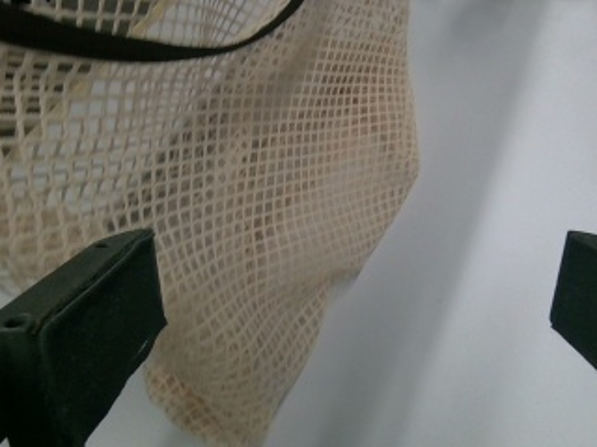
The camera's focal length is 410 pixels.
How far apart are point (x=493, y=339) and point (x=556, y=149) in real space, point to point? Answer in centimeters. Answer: 12.6 centimeters
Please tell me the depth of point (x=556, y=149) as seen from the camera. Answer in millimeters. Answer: 234 millimeters
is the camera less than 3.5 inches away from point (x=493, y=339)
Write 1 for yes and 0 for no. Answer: 0
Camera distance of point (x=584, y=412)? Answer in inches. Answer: 6.6 inches
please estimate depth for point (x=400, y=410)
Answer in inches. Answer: 7.3 inches
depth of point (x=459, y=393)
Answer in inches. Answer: 7.2 inches
